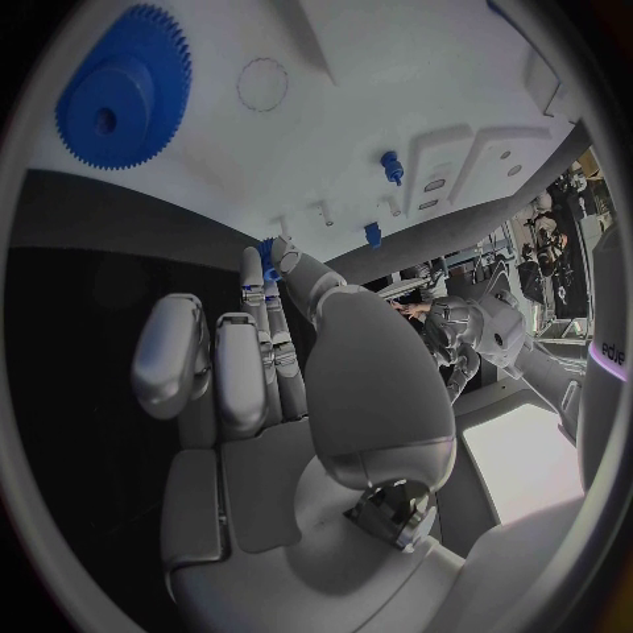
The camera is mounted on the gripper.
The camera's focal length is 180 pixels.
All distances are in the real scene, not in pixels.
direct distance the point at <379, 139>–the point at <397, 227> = 16.7cm
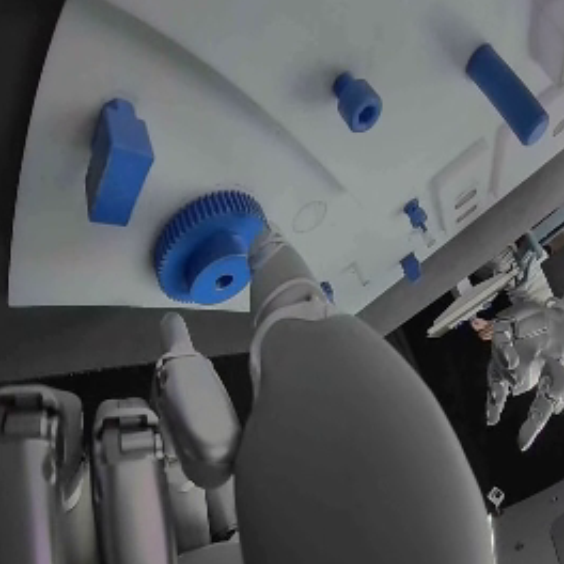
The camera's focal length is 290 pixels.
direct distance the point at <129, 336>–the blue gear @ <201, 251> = 10.0cm
